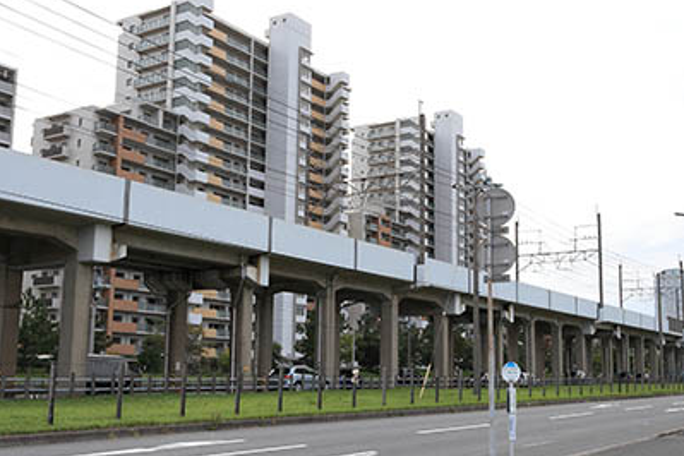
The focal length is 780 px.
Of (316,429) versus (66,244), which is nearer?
(316,429)

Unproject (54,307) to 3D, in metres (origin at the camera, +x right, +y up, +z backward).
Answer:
(-29.13, -8.11, -79.62)

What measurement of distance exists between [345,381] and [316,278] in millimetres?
6545

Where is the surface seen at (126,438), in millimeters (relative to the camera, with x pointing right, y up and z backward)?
(-4415, -4304, -15944)

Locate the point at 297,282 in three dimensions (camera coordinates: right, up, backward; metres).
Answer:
(-2.60, -3.18, -45.54)

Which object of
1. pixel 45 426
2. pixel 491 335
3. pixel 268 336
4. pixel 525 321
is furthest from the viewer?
pixel 525 321

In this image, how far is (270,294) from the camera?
4618cm

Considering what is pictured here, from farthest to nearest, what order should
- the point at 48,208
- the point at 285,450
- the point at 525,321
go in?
1. the point at 525,321
2. the point at 48,208
3. the point at 285,450

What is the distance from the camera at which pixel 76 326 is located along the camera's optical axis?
102ft

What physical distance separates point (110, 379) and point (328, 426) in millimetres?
12340

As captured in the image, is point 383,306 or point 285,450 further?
point 383,306

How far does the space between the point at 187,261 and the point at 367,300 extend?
17.9m

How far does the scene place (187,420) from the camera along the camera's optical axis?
1788 cm

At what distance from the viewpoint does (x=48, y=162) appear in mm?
27989

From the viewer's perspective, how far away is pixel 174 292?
41.6 m

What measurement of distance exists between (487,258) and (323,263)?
31.2 meters

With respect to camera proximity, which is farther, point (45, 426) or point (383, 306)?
point (383, 306)

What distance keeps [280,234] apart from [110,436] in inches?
898

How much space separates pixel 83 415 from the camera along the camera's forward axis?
19.0 m

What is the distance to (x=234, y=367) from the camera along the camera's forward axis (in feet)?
134

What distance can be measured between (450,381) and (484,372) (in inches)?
1120

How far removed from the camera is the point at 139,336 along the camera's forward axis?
77339 millimetres

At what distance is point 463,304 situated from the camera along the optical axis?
181 feet
